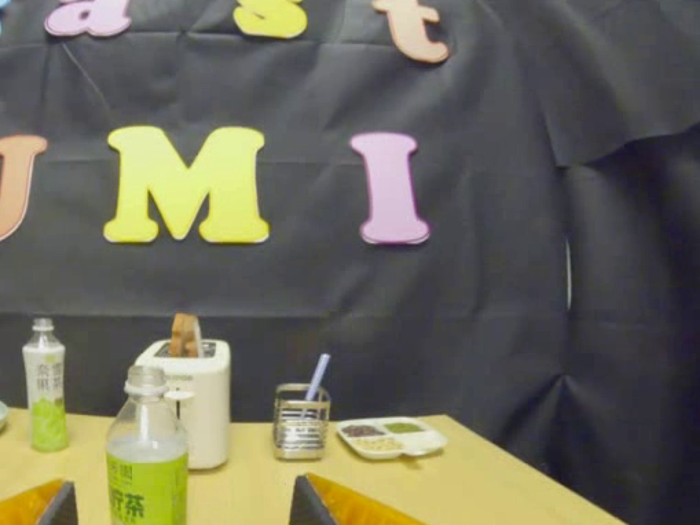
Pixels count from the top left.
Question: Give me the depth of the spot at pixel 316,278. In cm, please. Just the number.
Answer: 88.0

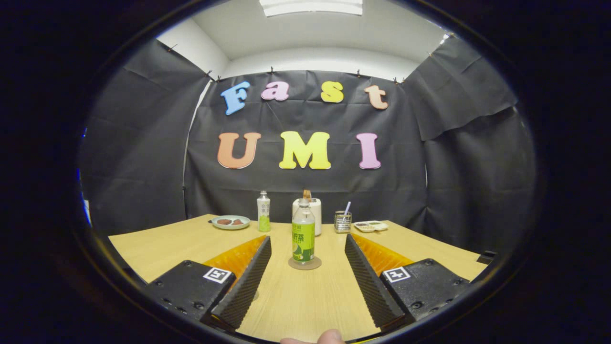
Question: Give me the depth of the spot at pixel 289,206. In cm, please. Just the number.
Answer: 92.5

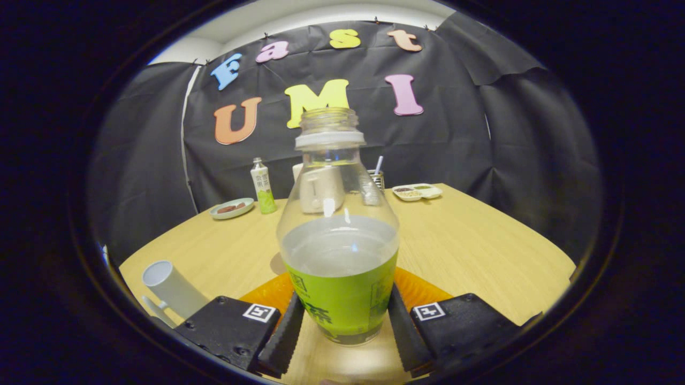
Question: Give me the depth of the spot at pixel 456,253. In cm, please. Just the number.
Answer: 24.1

